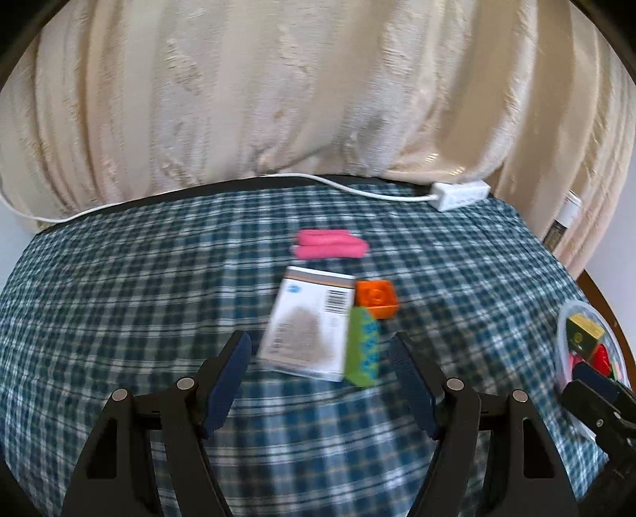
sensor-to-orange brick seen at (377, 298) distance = 21.5 cm
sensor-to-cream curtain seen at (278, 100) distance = 30.9 cm
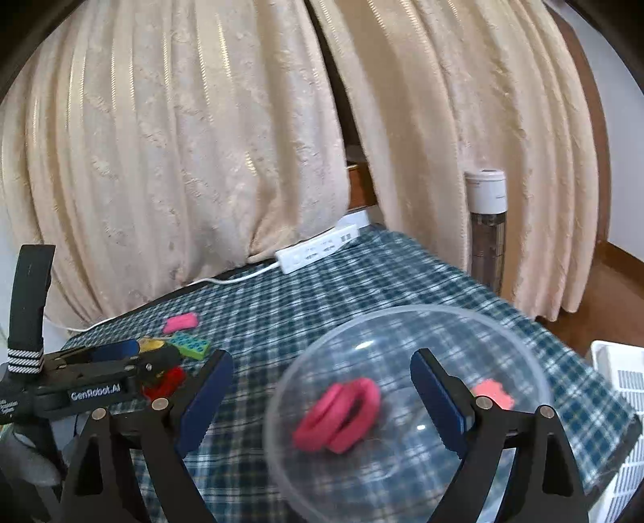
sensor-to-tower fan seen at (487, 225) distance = 49.9 cm
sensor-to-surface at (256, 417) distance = 21.1 cm
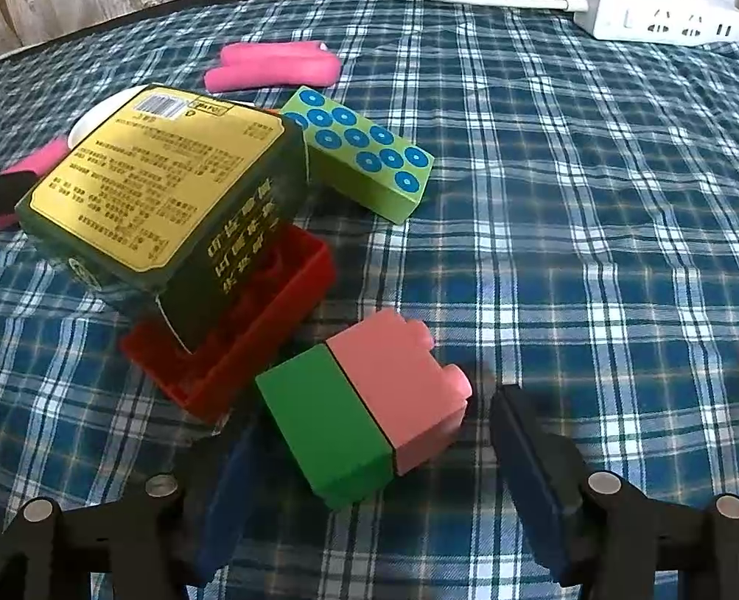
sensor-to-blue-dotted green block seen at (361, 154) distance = 15.5 cm
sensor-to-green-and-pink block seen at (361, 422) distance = 9.6 cm
